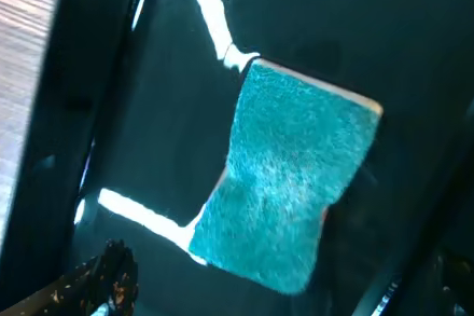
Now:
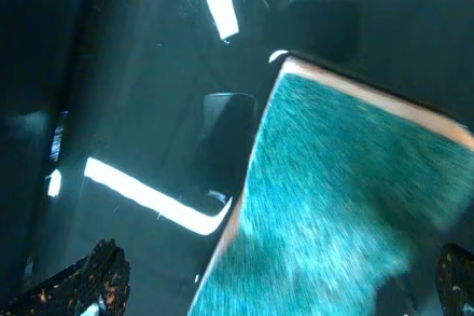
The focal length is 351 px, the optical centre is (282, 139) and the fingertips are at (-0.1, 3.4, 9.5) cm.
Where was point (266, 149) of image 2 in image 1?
[242, 113]
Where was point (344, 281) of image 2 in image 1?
[296, 203]
